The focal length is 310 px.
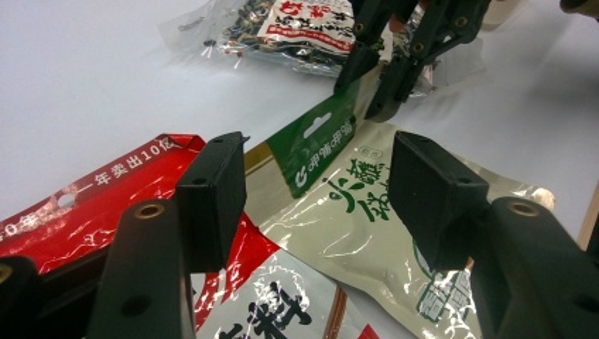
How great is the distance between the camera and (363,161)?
209 millimetres

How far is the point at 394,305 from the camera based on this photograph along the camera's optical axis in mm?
155

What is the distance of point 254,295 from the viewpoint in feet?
0.503

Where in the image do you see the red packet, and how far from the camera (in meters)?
(106, 197), 0.165 meters

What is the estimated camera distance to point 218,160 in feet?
0.292

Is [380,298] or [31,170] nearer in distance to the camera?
[380,298]

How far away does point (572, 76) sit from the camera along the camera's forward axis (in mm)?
306

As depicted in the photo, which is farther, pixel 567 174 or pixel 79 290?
pixel 567 174

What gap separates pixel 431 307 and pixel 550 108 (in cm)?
23.6

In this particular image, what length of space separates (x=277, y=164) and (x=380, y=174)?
0.072 m

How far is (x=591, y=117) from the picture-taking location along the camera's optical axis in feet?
0.887

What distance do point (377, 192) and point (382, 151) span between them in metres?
0.037

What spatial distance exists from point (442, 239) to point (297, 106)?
0.586ft

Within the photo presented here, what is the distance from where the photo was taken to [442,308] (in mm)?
151

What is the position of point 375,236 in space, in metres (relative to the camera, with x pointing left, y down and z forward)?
(-0.042, 0.037, 0.172)

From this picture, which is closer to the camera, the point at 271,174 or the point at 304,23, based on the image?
the point at 271,174

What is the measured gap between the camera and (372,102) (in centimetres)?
18.5

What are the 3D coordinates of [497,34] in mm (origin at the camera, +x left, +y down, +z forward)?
(-224, -152, 342)
